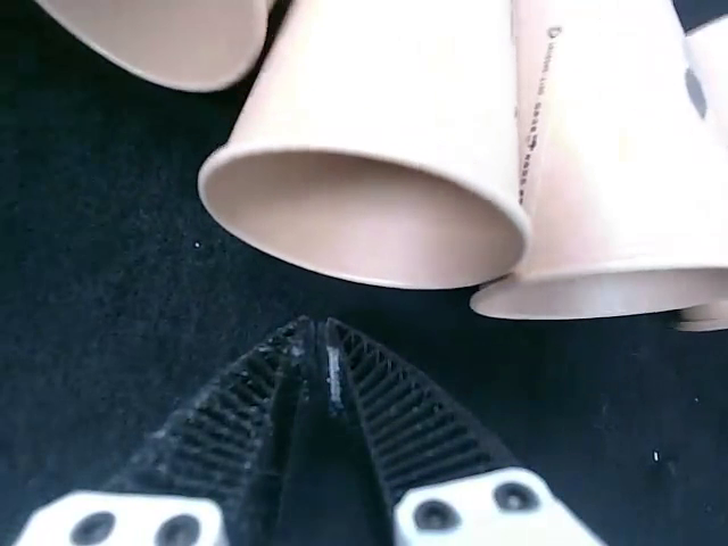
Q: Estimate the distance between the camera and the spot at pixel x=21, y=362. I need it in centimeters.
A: 13.2 cm.
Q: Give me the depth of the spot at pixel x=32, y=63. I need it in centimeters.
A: 14.4 cm.
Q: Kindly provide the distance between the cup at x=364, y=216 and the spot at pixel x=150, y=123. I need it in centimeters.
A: 6.8 cm.
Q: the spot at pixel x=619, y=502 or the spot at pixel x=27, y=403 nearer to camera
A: The spot at pixel x=27, y=403.
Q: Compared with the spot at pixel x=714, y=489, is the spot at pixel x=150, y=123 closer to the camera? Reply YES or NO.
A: YES.
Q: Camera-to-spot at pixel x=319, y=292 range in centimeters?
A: 15.6 cm.
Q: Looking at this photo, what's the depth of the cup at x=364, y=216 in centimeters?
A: 14.9 cm.
